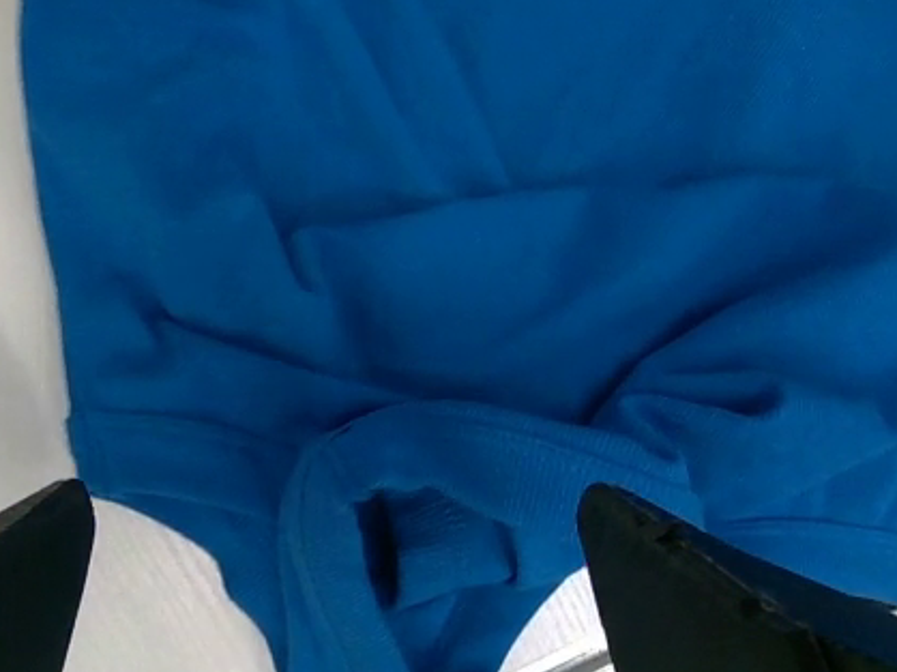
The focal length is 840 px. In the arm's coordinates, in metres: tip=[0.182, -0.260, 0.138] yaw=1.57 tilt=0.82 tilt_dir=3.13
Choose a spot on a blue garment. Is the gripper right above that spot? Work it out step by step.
Blue garment: pixel (471, 200)
Spot straight below the gripper: (340, 464)
Gap right in the picture: about 0.039 m
Gap up in the picture: about 0.078 m
Picture right, in the arm's axes = (cos(yaw), sin(yaw)) = (cos(1.57), sin(1.57)) = (0.001, 1.000)
Picture up, in the arm's axes = (-sin(yaw), cos(yaw)) = (-1.000, 0.001)
Move = gap right * picture right + gap up * picture up = 0.039 * (0.001, 1.000) + 0.078 * (-1.000, 0.001) = (-0.078, 0.039) m
New position = tip + move = (0.182, -0.260) + (-0.078, 0.039) = (0.104, -0.221) m
Distance to move = sqrt((-0.078)^2 + 0.039^2) = 0.087 m
Lined up (within 0.02 m)? 0.087 >= 0.02, so no
